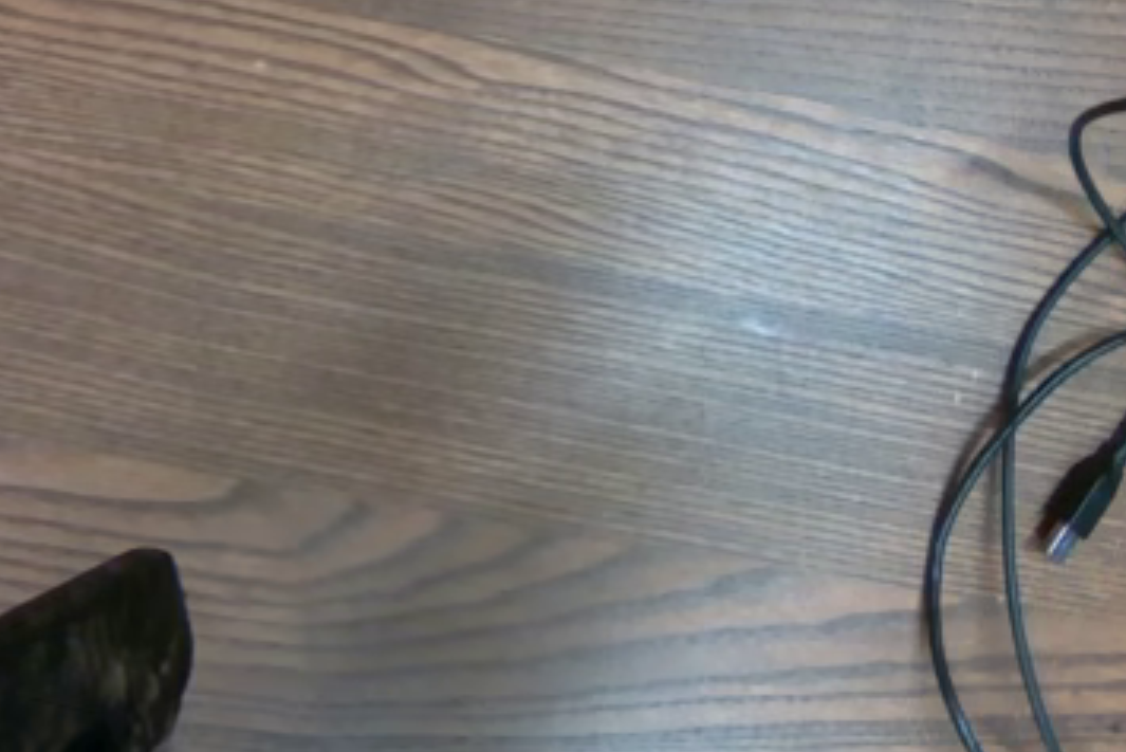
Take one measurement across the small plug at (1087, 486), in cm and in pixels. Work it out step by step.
Real span ≈ 4.6 cm
Opposite edges: (1047, 554), (1113, 445)
Span in pixels = √((1113 - 1047)² + (554 - 445)²) = 127 px
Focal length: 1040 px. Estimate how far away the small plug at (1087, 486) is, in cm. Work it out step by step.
Distance = focal length · real span / span in pixels = 1040 · 4.6 / 127 = 37.7 cm
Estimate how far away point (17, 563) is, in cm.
33.4
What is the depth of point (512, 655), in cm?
34.9
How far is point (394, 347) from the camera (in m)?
0.35
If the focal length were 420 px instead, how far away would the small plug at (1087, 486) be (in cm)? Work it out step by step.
Distance = focal length · real span / span in pixels = 420 · 4.6 / 127 = 15.2 cm
